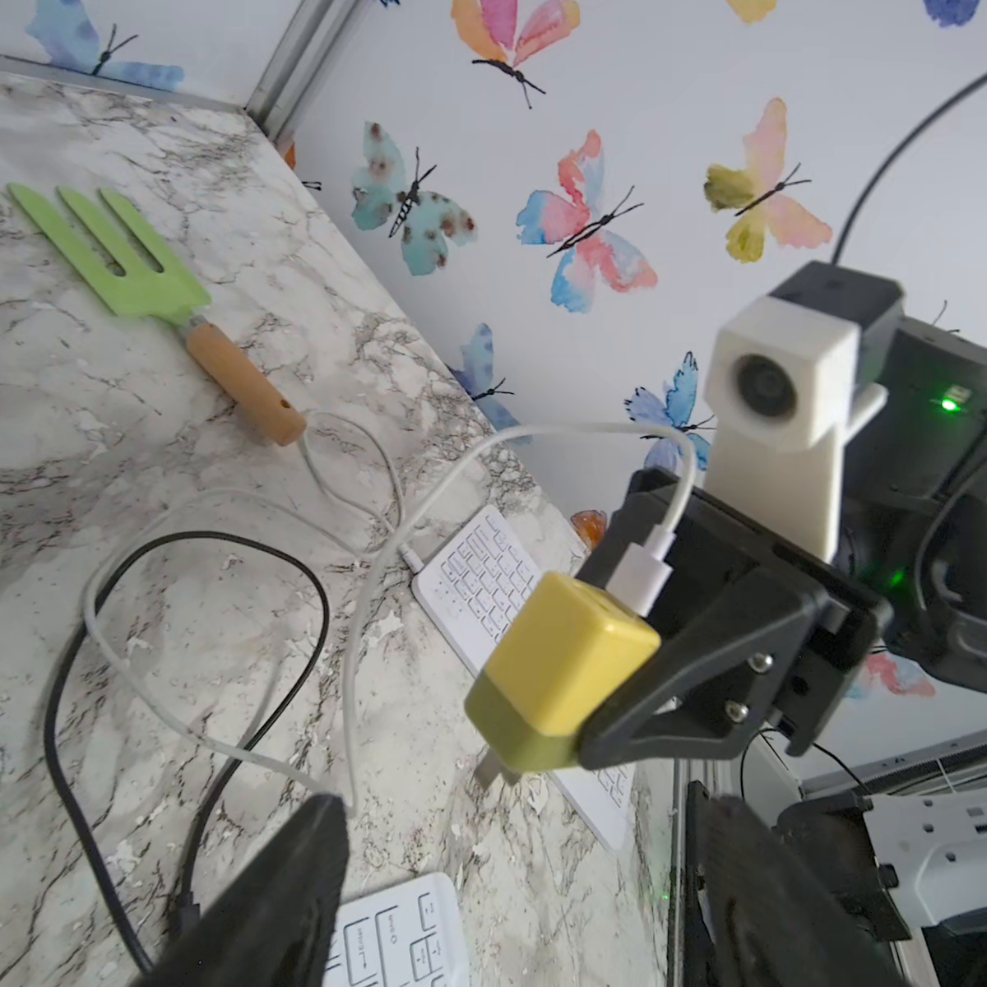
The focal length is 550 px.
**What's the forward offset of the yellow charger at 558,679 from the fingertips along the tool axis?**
4.1 centimeters.

